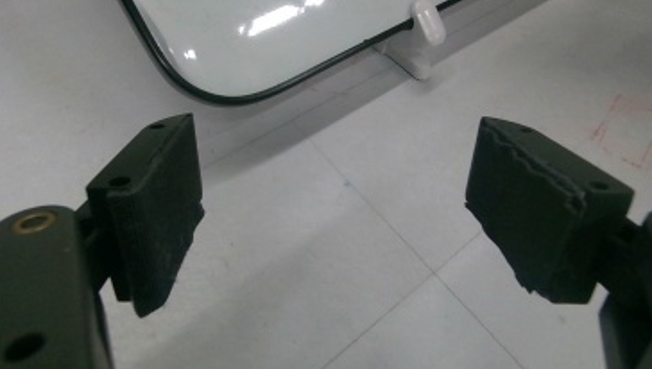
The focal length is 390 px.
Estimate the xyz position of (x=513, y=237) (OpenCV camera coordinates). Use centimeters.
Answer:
(4.3, 1.2, 9.1)

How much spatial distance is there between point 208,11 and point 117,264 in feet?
0.332

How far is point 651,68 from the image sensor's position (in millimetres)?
224

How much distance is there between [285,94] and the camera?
192mm

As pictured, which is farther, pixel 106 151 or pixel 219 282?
pixel 106 151

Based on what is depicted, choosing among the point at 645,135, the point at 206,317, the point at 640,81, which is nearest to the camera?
the point at 206,317

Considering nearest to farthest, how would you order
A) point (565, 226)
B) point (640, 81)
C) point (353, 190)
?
point (565, 226) < point (353, 190) < point (640, 81)

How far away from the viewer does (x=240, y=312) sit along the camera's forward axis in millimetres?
135

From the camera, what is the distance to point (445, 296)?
145mm

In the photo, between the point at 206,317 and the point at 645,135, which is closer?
the point at 206,317

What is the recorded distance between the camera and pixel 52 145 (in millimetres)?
166

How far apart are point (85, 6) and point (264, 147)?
0.487 feet

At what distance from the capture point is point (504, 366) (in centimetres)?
13.4

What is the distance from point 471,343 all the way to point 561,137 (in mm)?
115

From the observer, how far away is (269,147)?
174 mm

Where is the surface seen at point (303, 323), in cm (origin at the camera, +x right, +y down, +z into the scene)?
(-0.8, 4.8, 13.5)

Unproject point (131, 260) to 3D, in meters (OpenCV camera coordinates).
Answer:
(-0.038, 0.015, 0.074)

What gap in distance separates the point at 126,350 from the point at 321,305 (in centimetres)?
6.6

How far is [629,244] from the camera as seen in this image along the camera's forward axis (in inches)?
2.89

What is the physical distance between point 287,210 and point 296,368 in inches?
2.31

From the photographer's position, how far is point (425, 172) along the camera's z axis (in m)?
0.174

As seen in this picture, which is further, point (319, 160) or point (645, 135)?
point (645, 135)

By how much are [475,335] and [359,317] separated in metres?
0.041
